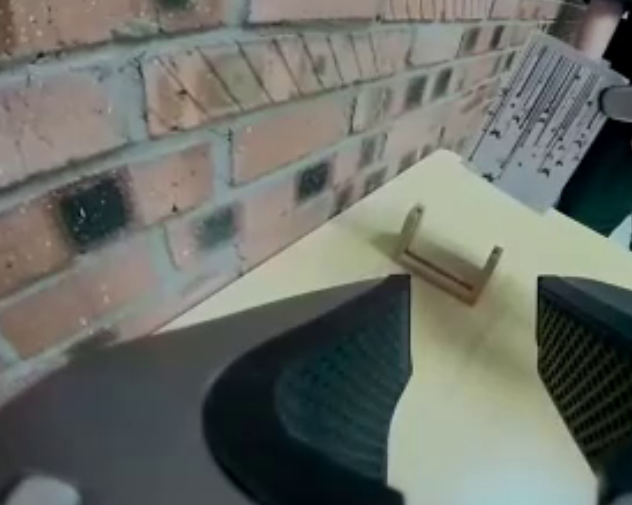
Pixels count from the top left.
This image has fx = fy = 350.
The depth at pixel <298, 24> is 202 mm.
The distance between the lens and pixel <185, 146> is 221 mm.
Pixel <485, 300> is at a depth of 353 mm.
Pixel <626, 365> appears at a camera distance of 55 mm.
The camera sees pixel <178, 91> at a depth of 190 mm.
The distance between the lens and pixel <294, 44> is 213 mm.
Pixel <148, 185> lies at roughly 222 mm from the camera.
The distance of pixel <148, 185> from pixel <298, 24> is about 137 mm.
